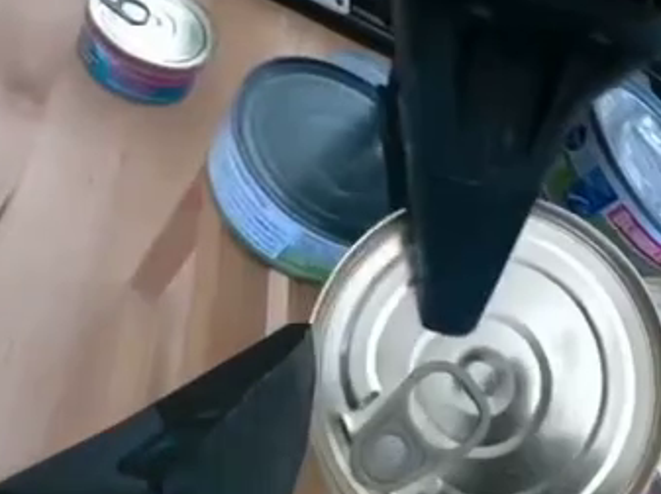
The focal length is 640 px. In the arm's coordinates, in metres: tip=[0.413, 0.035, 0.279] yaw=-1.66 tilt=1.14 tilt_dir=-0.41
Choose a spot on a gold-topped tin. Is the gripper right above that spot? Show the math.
Gold-topped tin: at (487, 389)
Going straight down, the gripper lands at: (373, 435)
Error right in the picture ≈ 0.022 m
Error up in the picture ≈ 0.013 m
Picture right, in the arm's axes = (cos(yaw), sin(yaw)) = (cos(-1.66), sin(-1.66)) = (-0.089, -0.996)
Picture up, in the arm's axes = (-sin(yaw), cos(yaw)) = (0.996, -0.089)
Move = error right × picture right + error up × picture up = 0.022 × (-0.089, -0.996) + 0.013 × (0.996, -0.089) = (0.011, -0.023) m
Goal = tip + move = (0.413, 0.035) + (0.011, -0.023) = (0.424, 0.012) m
Distance to move = √(0.011² + (-0.023)²) = 0.025 m
Lined up (within 0.02 m)? 0.025 ≥ 0.02, so no
